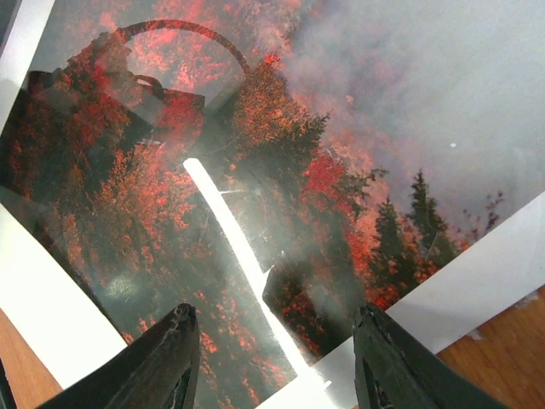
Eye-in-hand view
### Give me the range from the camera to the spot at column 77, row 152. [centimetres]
16.1 cm

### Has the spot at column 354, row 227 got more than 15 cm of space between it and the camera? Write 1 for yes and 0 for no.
0

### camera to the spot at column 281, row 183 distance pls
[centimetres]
10.9 cm

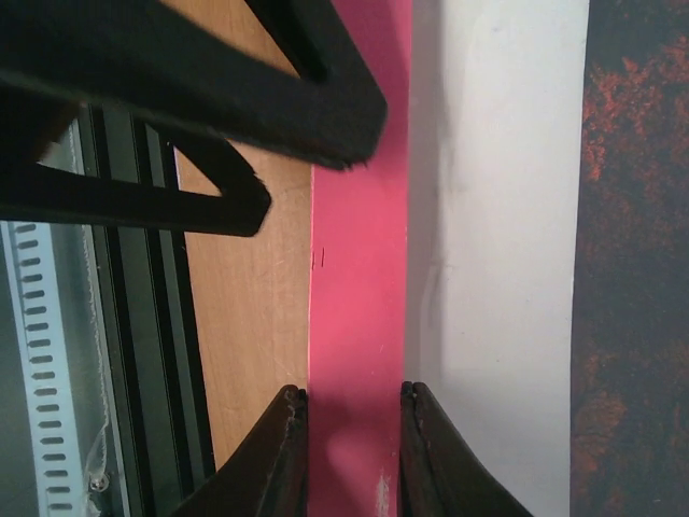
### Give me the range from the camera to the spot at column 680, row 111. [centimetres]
20.2 cm

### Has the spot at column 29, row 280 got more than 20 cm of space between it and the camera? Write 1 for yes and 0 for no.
1

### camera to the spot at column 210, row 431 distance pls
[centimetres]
26.1 cm

